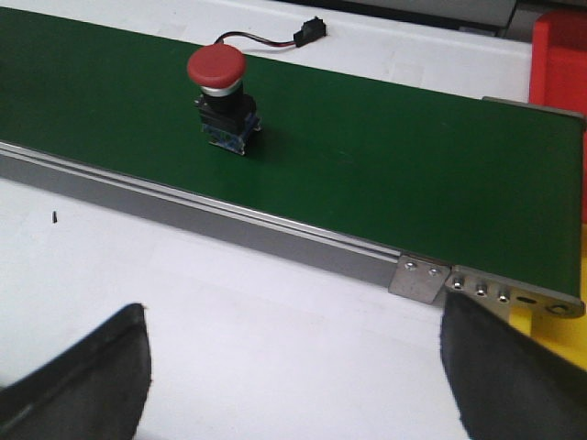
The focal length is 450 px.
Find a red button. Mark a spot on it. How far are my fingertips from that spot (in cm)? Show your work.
Where the fingertips would meet: at (302, 333), depth ≈ 11.7 cm
Red button: at (216, 64), depth ≈ 28.6 cm
Forward = object depth - fingertip depth = 28.6 - 11.7 = 16.9 cm
Right of the fingertips ≈ -5.0 cm
Down from the fingertips ≈ -12.3 cm
Total distance = √(forward² + right² + down²) = √(16.9² + (-5.0)² + (-12.3)²) = 21.5 cm
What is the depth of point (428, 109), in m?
0.360
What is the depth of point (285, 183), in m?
0.331
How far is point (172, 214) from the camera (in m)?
0.406
